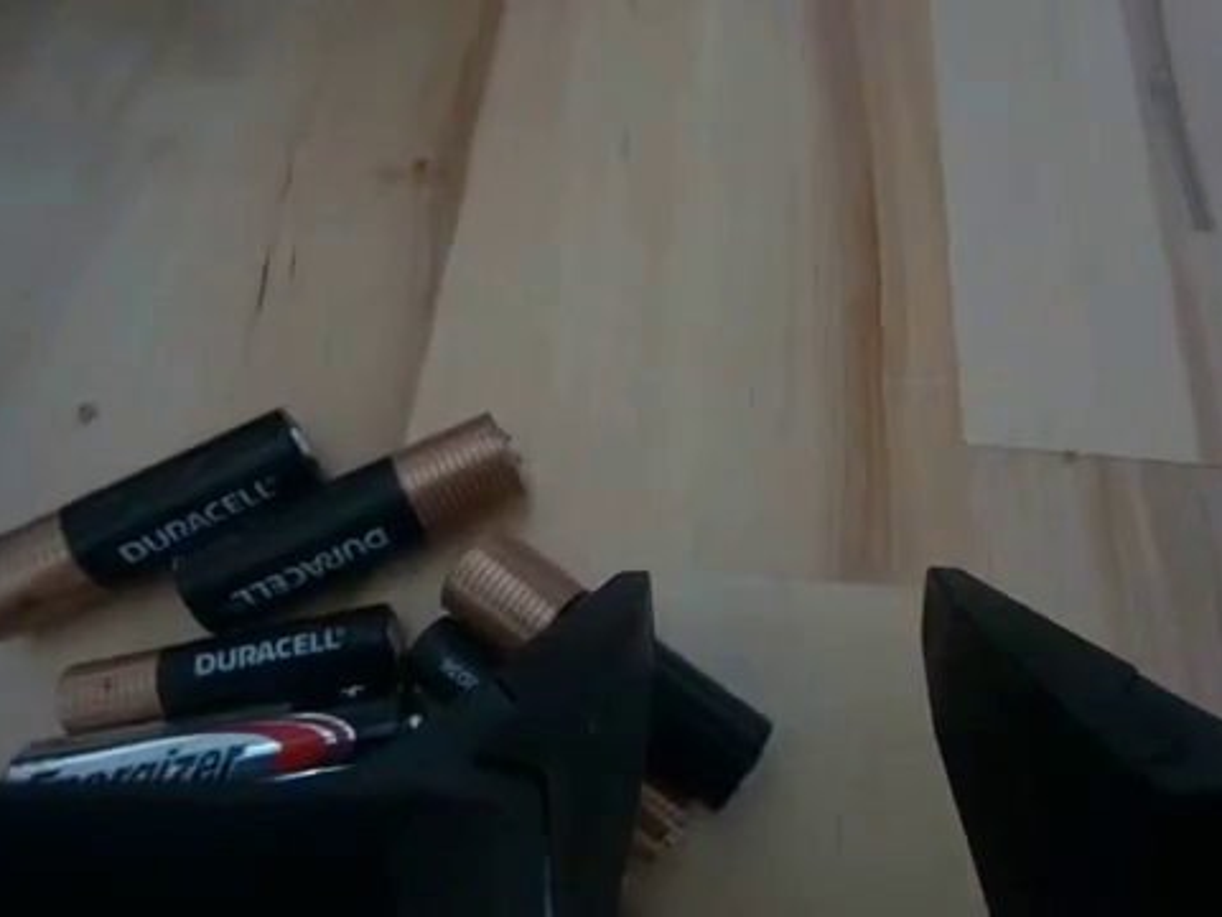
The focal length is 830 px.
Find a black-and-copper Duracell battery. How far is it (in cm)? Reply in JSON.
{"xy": [34, 574], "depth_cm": 11.3}
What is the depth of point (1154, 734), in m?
0.06
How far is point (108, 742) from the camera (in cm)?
10.4
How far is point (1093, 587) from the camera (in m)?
0.13
